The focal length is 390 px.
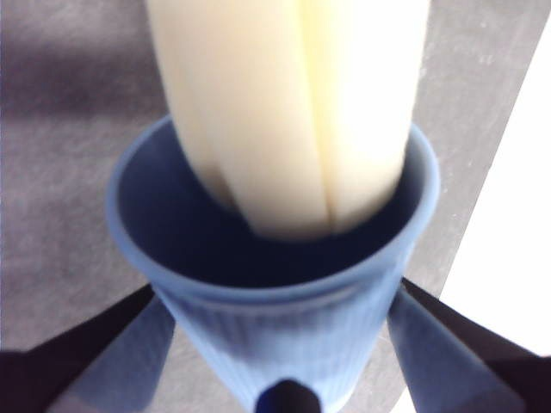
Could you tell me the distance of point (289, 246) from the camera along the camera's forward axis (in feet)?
0.444

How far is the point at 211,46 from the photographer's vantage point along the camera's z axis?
66 millimetres

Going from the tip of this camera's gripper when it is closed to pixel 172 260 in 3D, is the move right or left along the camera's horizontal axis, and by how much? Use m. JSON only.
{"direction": "left", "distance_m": 0.030}

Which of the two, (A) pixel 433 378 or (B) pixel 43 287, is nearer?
(A) pixel 433 378

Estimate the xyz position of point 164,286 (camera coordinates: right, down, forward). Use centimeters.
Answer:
(-2.1, 1.4, 6.9)

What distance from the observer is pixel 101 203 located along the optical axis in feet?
0.508

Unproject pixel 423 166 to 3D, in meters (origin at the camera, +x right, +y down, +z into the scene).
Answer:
(0.031, -0.009, 0.085)

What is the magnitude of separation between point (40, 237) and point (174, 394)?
14.7 centimetres

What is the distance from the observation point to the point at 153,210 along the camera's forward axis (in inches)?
3.91

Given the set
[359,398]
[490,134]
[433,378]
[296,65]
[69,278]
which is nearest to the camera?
[296,65]

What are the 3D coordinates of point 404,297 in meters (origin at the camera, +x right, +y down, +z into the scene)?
(0.035, 0.027, 0.112)

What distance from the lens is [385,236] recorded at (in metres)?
0.110

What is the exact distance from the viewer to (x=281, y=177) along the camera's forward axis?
0.084 meters

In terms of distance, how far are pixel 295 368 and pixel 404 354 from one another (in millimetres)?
41

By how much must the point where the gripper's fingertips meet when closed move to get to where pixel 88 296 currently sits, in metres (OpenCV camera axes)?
(-0.083, 0.013, 0.034)

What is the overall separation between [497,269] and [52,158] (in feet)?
2.314

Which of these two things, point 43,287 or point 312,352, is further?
point 43,287

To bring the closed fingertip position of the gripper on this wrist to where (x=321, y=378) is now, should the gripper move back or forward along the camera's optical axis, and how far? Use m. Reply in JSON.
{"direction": "back", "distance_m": 0.035}

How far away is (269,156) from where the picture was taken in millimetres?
80

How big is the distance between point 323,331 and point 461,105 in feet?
1.380

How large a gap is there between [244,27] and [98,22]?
0.091 m

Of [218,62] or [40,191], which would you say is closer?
[218,62]

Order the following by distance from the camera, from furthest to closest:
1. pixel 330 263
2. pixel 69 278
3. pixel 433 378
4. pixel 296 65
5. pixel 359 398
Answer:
pixel 359 398, pixel 69 278, pixel 330 263, pixel 433 378, pixel 296 65

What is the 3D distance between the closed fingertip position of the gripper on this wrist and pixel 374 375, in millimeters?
559

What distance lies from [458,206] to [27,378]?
61.6 centimetres

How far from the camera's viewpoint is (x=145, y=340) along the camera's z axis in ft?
0.334

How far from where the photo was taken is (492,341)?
3.44 inches
